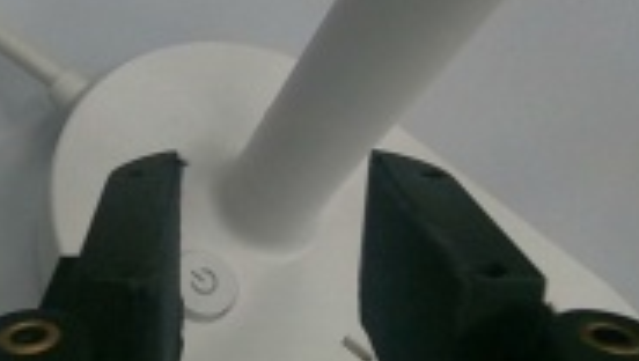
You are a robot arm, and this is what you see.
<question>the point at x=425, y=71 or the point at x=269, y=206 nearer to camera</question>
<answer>The point at x=425, y=71.</answer>
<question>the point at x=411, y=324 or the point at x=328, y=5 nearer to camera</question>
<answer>The point at x=411, y=324.</answer>
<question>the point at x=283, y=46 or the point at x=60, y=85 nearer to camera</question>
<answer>The point at x=60, y=85.</answer>
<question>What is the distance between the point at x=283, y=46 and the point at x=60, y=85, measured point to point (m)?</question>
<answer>0.088 m.</answer>
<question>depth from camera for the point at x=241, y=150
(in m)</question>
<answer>0.168 m.</answer>
